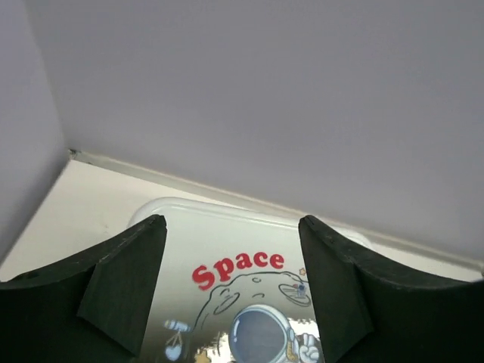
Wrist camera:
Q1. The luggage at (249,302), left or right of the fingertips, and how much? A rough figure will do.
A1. 13 mm to the right.

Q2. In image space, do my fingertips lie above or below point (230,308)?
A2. Above.

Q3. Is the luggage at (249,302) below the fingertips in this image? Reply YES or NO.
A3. YES.

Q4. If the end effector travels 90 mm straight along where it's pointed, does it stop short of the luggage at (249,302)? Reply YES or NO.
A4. NO.

